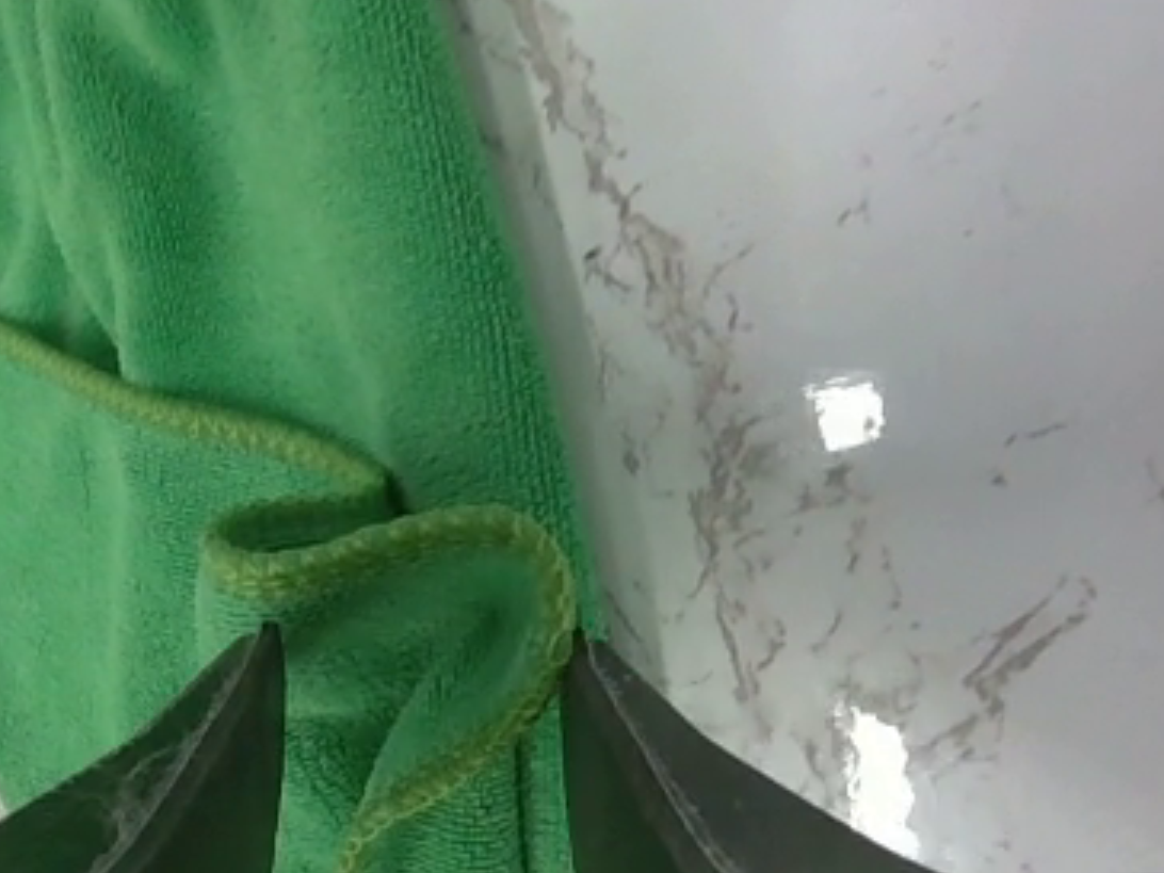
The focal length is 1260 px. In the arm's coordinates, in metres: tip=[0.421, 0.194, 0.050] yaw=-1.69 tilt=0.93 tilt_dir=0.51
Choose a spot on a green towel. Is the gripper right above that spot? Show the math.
Green towel: at (97, 193)
Spot straight below the gripper: (508, 632)
Offset right in the image ≈ -0.078 m
Offset up in the image ≈ 0.060 m
Image right, in the arm's axes = (cos(yaw), sin(yaw)) = (cos(-1.69), sin(-1.69)) = (-0.119, -0.993)
Image up, in the arm's axes = (-sin(yaw), cos(yaw)) = (0.993, -0.119)
Move = offset right × image right + offset up × image up = -0.078 × (-0.119, -0.993) + 0.060 × (0.993, -0.119) = (0.069, 0.070) m
New position = tip + move = (0.421, 0.194) + (0.069, 0.070) = (0.490, 0.264) m
Length of the move = √(0.069² + 0.070²) = 0.098 m
Lined up (within 0.02 m)? 0.098 ≥ 0.02, so no
